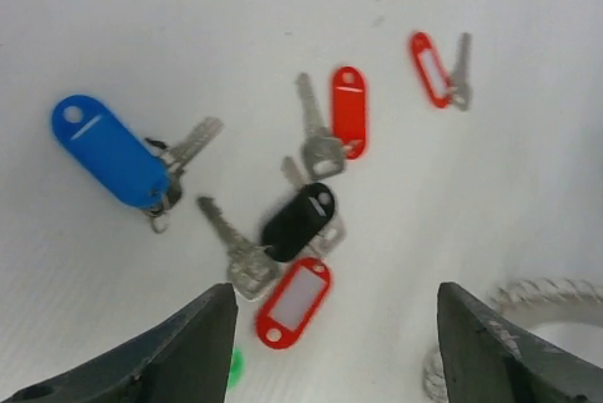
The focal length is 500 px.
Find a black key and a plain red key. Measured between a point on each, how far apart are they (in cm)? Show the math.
Black key: pixel (299, 221), depth: about 24.0 cm
Plain red key: pixel (348, 111), depth: about 26.1 cm
Difference across the image: about 6.2 cm
Depth difference = 26.1 - 24.0 = 2.1 cm
Distance = sqrt(difference across the image^2 + depth difference^2) = sqrt(6.2^2 + 2.1^2) = 6.5 cm
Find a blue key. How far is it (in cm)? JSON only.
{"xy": [111, 152], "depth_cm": 18.4}
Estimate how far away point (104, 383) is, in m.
0.078
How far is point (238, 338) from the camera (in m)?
0.224
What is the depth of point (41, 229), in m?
0.174
